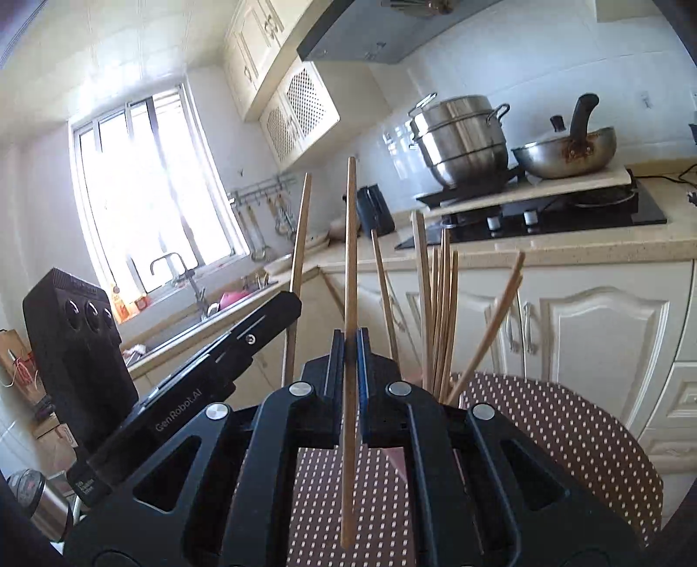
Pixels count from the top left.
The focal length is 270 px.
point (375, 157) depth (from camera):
1.27m.
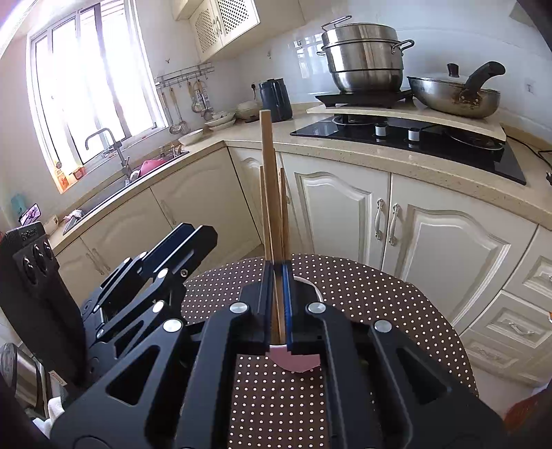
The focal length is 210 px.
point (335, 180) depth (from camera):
0.58m.
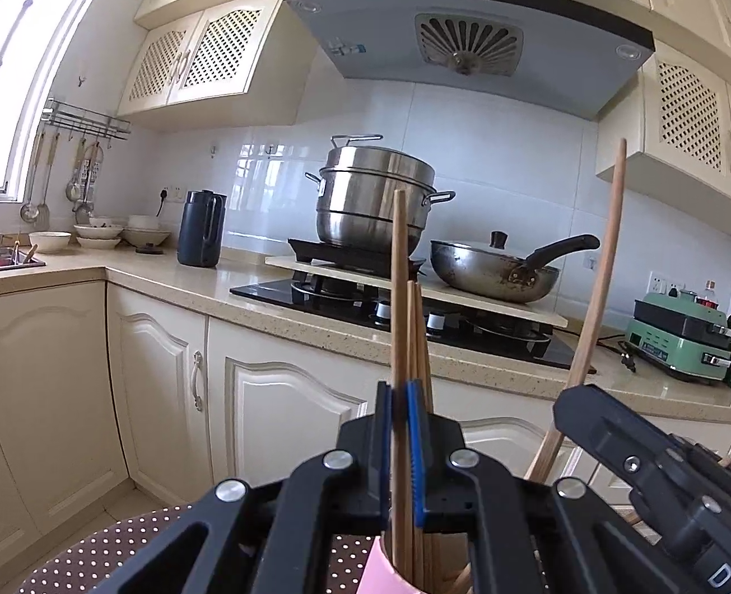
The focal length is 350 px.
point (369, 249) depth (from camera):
0.70m.
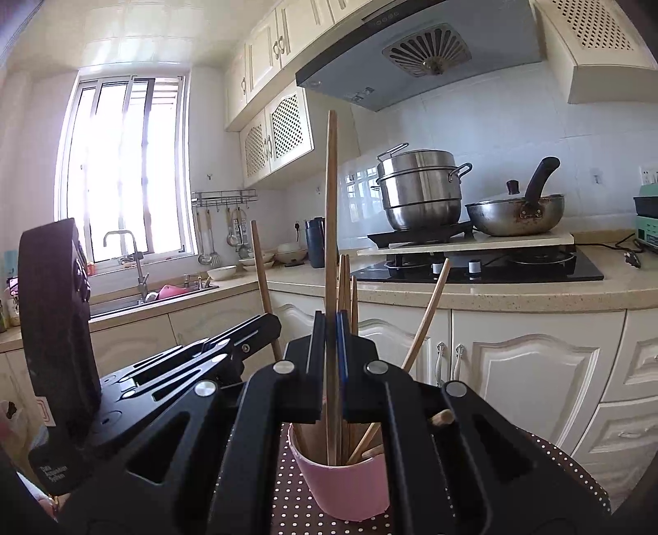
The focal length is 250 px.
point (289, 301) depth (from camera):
0.85m.
